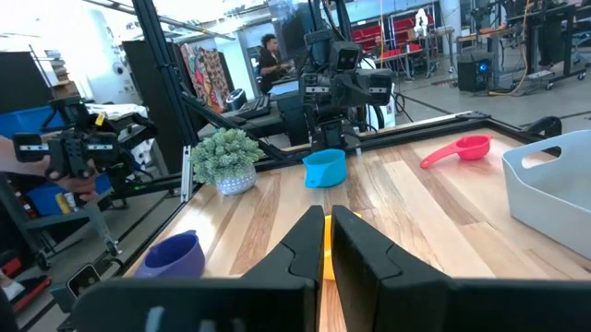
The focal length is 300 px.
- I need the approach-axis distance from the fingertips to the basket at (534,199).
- That'd be 0.207 m.
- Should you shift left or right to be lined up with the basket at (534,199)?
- I'm going with right.
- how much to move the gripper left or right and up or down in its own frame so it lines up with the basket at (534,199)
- Go 0.257 m right and 0.096 m down.
